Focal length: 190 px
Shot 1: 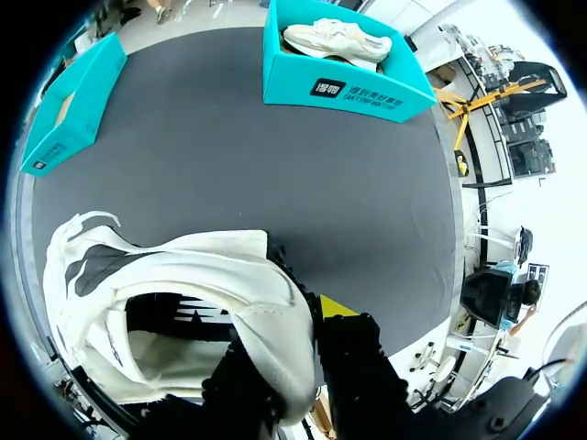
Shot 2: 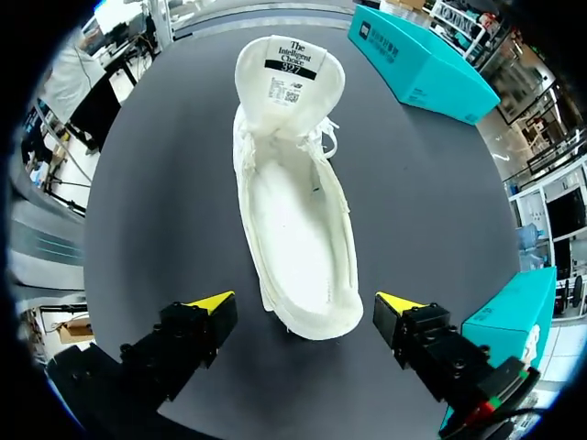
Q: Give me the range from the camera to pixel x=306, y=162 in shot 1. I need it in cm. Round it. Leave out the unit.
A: 35
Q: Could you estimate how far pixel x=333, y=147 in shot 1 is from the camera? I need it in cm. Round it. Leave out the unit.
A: 37
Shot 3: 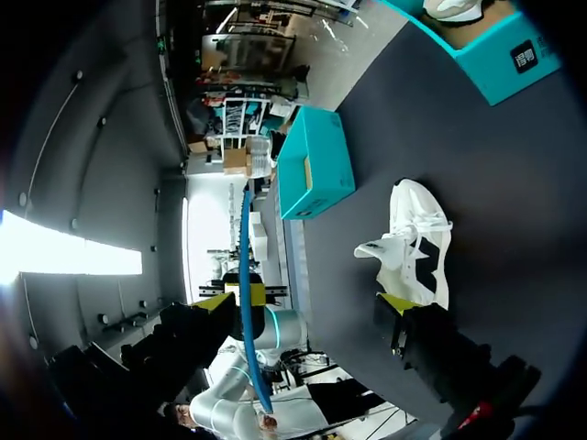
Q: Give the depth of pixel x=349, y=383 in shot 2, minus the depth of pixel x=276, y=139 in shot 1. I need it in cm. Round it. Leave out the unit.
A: -15
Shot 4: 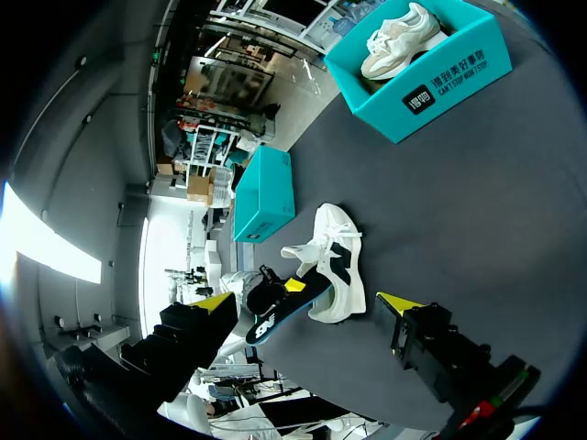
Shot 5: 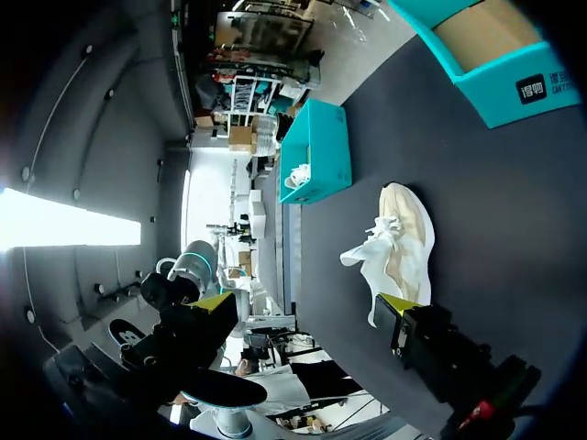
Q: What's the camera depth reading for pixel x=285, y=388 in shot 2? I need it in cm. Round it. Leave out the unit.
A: 17
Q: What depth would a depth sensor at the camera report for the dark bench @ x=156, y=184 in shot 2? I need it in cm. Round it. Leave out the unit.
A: 21
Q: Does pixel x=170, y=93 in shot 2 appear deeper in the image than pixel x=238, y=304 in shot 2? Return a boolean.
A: true
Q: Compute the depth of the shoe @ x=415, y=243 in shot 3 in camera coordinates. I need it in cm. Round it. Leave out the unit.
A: 28
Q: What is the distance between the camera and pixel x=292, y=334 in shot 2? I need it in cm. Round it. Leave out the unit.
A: 19
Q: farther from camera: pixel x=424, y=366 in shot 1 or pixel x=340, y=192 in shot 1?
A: pixel x=424, y=366 in shot 1
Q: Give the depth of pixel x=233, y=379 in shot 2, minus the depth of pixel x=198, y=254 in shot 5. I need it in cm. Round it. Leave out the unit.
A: -27
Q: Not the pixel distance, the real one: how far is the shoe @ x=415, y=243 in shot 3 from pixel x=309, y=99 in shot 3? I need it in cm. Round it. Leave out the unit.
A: 322
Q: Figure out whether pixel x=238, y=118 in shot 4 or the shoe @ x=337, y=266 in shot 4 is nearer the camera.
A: shoe @ x=337, y=266 in shot 4
